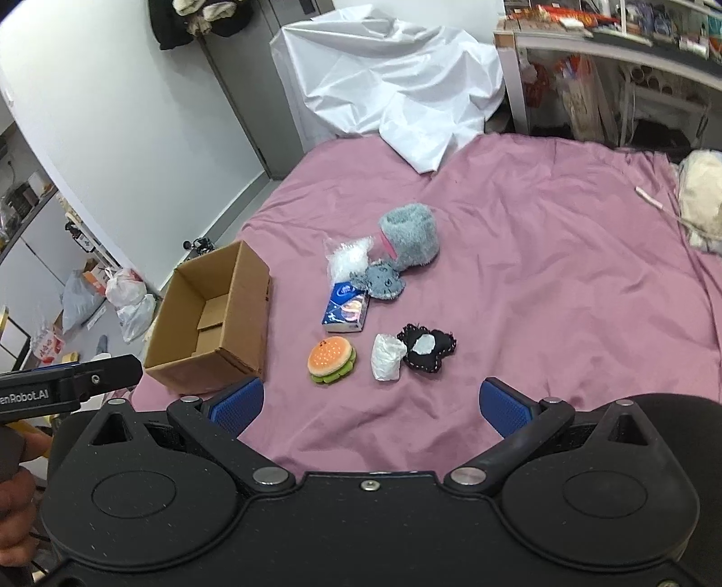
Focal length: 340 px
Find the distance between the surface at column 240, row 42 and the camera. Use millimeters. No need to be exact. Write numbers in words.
one thousand one hundred twenty-three millimetres
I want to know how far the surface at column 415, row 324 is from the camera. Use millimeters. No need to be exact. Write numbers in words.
four hundred two millimetres
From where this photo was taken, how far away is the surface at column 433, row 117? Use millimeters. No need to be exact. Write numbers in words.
seven hundred twenty-nine millimetres
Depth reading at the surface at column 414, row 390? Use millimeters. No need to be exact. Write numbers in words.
three hundred forty-seven millimetres
